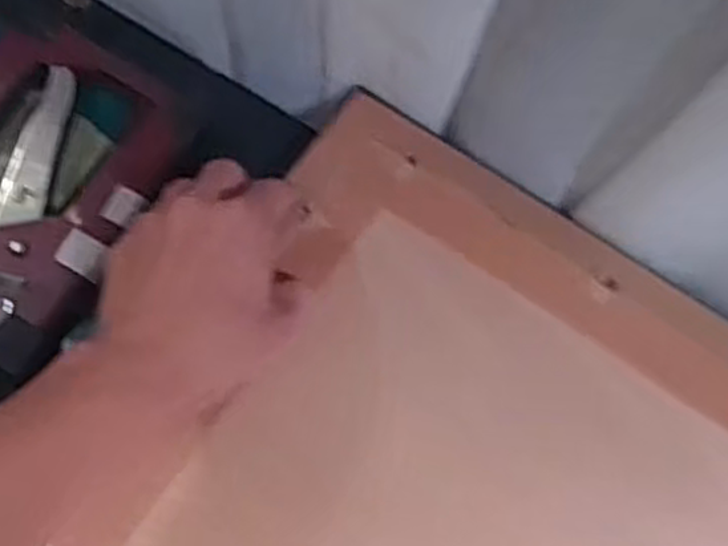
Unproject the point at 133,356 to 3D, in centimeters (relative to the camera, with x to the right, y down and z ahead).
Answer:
(-8.4, 3.1, 34.0)

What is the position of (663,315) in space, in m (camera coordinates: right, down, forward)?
(0.141, 0.021, 0.474)

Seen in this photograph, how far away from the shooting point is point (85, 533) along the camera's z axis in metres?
0.41

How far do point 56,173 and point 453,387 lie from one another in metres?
0.23

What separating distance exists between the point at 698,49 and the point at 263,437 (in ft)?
0.78

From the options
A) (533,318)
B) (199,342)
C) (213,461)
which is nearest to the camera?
(199,342)

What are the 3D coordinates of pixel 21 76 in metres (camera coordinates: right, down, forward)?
(-0.175, -0.101, 0.474)

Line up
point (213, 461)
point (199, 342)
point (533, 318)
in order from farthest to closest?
point (533, 318)
point (213, 461)
point (199, 342)

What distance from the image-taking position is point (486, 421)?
0.45 meters

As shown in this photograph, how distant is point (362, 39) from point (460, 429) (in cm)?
18.9

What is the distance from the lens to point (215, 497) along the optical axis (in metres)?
0.42

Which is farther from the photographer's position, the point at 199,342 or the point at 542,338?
the point at 542,338

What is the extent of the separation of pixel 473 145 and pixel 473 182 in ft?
0.06

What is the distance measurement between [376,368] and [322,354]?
2.7 cm

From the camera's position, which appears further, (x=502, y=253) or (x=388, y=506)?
(x=502, y=253)

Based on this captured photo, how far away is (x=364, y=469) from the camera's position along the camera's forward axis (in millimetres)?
438

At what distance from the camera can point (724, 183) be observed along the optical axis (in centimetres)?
41.9

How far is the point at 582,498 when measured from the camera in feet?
1.45

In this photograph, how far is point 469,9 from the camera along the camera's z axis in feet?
1.35

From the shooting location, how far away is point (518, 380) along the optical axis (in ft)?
1.50

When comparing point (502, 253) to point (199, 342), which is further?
point (502, 253)

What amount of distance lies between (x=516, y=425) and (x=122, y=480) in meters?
0.18

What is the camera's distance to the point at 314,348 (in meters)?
0.45
